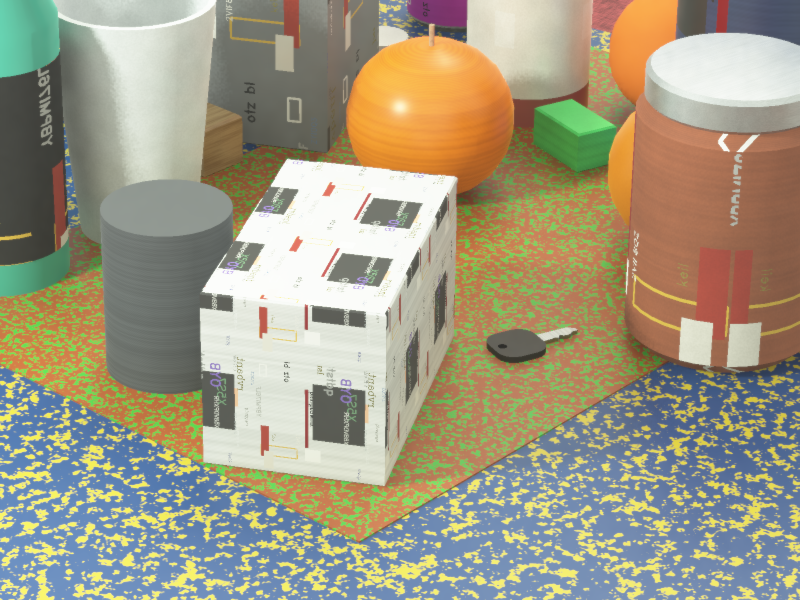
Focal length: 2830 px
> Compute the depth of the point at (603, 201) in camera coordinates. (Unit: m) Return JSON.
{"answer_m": 1.32}
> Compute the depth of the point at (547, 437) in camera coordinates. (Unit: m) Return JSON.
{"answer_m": 1.13}
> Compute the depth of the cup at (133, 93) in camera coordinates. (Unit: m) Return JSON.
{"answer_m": 1.23}
